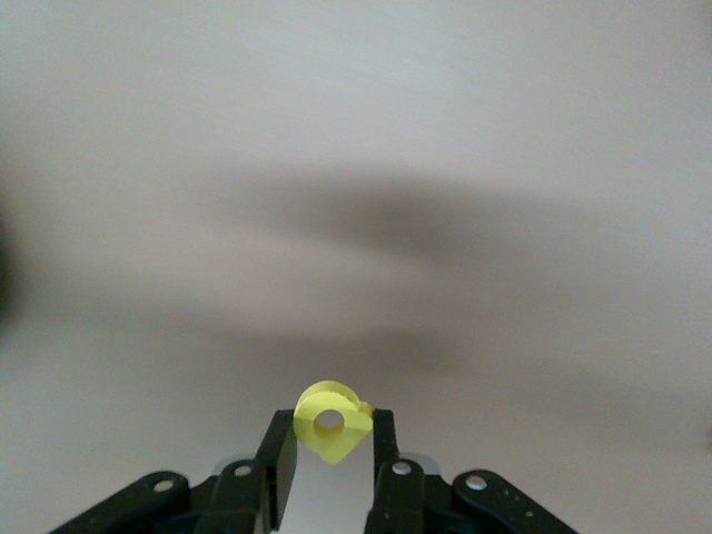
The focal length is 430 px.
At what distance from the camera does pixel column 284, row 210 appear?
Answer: 22.9 cm
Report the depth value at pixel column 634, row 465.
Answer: 26.7 cm
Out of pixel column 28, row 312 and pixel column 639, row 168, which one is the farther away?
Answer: pixel column 28, row 312
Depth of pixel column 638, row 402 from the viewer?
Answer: 25.3 cm
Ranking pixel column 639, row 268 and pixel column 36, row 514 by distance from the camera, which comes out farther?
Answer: pixel column 36, row 514
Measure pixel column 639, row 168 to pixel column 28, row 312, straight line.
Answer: 34.9 cm
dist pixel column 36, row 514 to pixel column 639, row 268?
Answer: 42.5 cm
